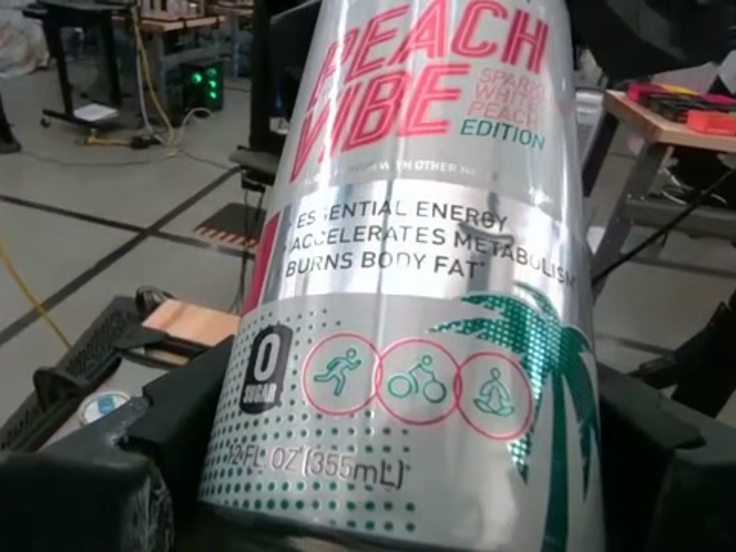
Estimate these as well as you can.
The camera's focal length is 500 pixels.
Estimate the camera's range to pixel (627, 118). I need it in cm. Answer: 210.1
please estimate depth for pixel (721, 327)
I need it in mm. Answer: 504
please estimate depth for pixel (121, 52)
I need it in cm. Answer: 397.0
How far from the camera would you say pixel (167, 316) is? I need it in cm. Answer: 82.0
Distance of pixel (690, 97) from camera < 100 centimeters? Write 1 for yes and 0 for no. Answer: 0
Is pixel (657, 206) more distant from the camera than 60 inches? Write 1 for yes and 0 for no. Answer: 1
